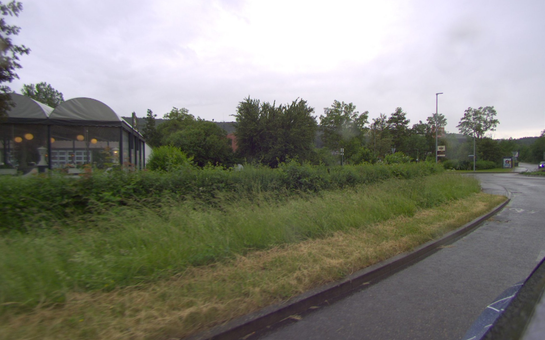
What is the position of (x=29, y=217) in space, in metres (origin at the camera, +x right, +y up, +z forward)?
(-3.77, -0.70, 4.35)

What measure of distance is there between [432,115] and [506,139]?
870 inches

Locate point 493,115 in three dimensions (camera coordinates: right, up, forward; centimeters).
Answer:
(5875, 1409, 7588)

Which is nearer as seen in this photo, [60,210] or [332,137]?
[60,210]

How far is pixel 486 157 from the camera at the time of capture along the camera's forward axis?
66389mm

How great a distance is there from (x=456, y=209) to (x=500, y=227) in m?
1.46

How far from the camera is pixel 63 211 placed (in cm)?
465

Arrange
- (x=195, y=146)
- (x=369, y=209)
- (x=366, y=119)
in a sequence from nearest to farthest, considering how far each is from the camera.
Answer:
(x=369, y=209) → (x=195, y=146) → (x=366, y=119)

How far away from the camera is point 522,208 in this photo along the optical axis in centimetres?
1045

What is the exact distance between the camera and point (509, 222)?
7.89 m

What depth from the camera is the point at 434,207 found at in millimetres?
8809

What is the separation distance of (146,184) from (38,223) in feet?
5.70

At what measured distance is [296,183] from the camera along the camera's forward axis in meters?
8.31

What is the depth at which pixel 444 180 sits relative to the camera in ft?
40.5

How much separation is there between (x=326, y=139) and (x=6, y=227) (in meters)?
77.1

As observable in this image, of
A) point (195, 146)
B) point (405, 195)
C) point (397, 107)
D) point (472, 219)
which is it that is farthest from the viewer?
point (397, 107)

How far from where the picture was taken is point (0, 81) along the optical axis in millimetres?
9158

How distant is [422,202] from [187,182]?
7.07 meters

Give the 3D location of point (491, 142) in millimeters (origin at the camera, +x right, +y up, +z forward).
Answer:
(50725, 6188, 66121)

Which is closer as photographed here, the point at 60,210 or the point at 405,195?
the point at 60,210

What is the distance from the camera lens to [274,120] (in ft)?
83.4

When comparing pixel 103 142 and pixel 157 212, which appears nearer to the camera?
pixel 157 212

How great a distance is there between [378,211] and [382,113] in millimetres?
67600
